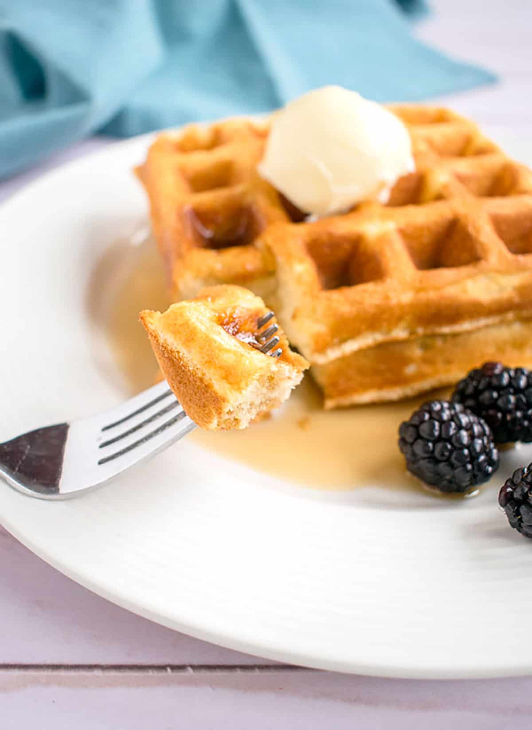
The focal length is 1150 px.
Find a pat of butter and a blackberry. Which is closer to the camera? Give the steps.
Pat of butter: pixel (335, 150), depth ≈ 29.7 cm
Blackberry: pixel (448, 447), depth ≈ 26.1 cm
Depths: 26.1 < 29.7
Answer: blackberry
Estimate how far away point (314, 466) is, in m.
0.280
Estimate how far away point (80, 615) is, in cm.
24.5
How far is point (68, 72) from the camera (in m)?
0.401
